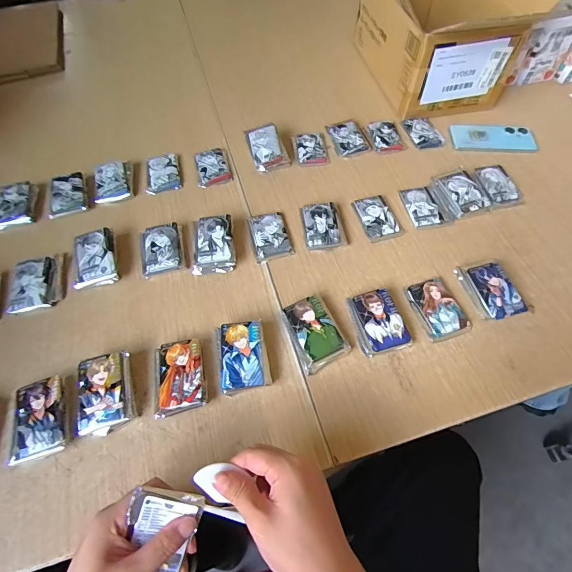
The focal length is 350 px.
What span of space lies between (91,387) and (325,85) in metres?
0.80

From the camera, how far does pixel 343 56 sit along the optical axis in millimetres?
883

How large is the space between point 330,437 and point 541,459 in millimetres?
963

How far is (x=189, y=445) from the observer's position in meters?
0.42

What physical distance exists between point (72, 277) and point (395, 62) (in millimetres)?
756

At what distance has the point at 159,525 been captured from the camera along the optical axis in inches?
12.69

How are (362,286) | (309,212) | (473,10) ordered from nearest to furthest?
(362,286), (309,212), (473,10)

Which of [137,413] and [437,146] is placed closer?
[137,413]

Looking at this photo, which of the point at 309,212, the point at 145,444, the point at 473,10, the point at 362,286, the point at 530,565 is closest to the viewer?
the point at 145,444

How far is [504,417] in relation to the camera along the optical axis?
3.475 feet

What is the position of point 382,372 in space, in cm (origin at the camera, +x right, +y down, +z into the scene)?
(12.8, 11.5, 46.6)

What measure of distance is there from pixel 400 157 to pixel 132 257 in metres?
0.52

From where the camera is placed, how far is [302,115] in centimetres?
77.8

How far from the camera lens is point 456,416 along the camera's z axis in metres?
0.44

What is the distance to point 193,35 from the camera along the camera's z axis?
3.032 feet

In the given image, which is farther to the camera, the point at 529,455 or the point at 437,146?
the point at 529,455

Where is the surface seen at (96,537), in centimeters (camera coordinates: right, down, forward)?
(-16.2, 21.6, 29.9)

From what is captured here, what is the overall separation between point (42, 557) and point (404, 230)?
2.057ft

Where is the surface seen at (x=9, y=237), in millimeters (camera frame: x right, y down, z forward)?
(-410, -72, 519)

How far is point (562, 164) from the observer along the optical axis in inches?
25.83

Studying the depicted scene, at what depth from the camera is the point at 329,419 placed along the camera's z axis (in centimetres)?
43.4

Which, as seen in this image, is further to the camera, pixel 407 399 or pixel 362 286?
pixel 362 286

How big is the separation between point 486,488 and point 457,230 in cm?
84.4
